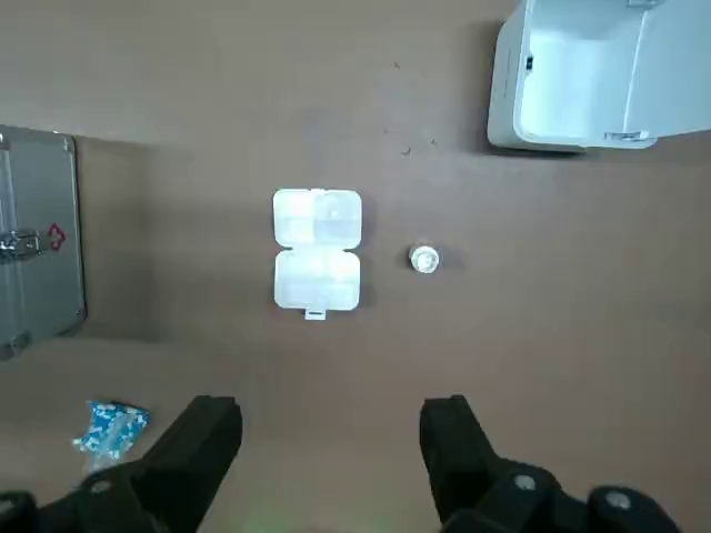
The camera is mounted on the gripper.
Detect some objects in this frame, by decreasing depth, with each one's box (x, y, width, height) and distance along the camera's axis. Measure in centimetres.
1. blue patterned packet: [73, 402, 77, 70]; 59.5 cm
2. white plastic box: [273, 189, 89, 131]; 56.1 cm
3. small white bottle: [409, 243, 31, 31]; 52.3 cm
4. white plastic box: [488, 0, 223, 150]; 51.0 cm
5. silver metal case: [0, 125, 86, 235]; 49.8 cm

